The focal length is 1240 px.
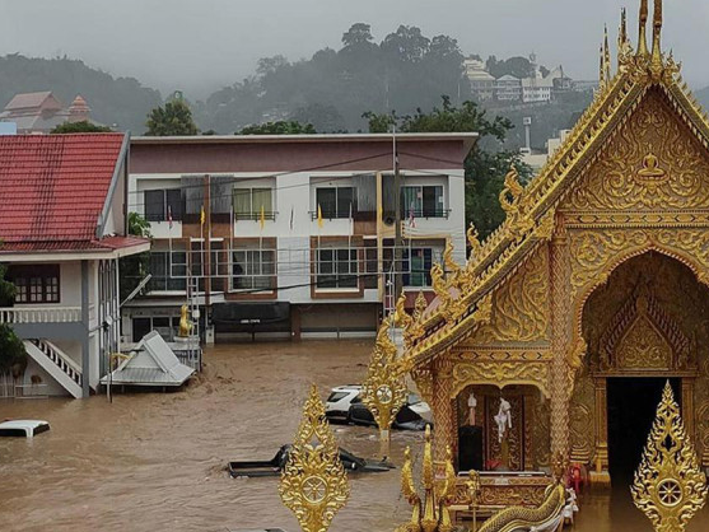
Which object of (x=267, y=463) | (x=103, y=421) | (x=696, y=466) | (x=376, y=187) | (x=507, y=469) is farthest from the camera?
(x=376, y=187)

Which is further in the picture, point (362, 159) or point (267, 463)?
point (362, 159)

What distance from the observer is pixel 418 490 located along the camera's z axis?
20.7 meters

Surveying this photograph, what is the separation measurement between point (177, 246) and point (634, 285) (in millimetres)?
29475

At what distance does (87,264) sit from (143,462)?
976cm

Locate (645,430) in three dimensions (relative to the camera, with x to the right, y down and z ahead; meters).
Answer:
(5.37, 3.01, 23.03)

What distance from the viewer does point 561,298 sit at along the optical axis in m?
19.3

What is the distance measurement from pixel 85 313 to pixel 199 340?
640 centimetres

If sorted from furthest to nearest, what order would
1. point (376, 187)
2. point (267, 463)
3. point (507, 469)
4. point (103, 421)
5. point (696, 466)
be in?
point (376, 187), point (103, 421), point (267, 463), point (507, 469), point (696, 466)

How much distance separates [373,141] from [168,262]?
922 cm

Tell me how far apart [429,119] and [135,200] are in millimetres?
20284

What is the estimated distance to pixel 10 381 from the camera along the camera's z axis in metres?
35.0

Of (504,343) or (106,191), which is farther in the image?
(106,191)

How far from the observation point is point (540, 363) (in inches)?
763

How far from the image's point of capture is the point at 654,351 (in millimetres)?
21242

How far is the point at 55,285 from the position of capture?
35.0 metres

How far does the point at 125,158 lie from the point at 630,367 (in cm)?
2104

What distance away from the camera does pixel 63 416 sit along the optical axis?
32.0m

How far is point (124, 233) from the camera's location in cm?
3961

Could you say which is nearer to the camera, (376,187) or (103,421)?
(103,421)

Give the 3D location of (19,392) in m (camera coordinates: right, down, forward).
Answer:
(-9.27, 3.47, 34.96)

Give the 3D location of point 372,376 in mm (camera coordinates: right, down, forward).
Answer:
(384, 2312, 26555)

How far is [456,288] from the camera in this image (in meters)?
19.5
